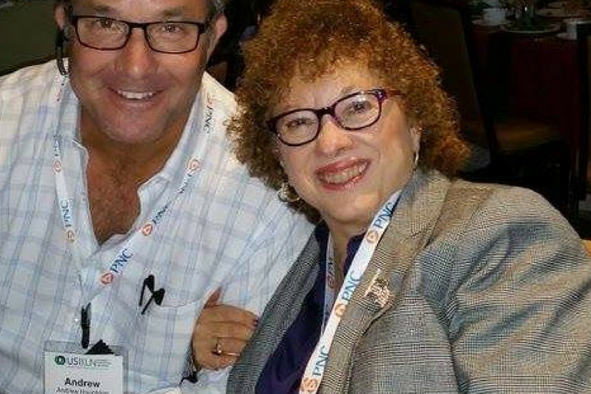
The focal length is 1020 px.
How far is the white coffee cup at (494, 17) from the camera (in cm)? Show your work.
Edge pixels: (482, 16), (506, 16)
Physical size ≈ 11.6 cm
Size in pixels = 506 - 482 = 24 px
Depth = focal length * physical size / size in pixels = 1020 * 11.6 / 24 = 493.0 cm
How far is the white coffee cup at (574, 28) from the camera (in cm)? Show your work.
Edge pixels: (563, 21), (590, 21)
Physical size ≈ 12.5 cm
Size in pixels = 590 - 563 = 27 px
Depth = focal length * physical size / size in pixels = 1020 * 12.5 / 27 = 472.2 cm
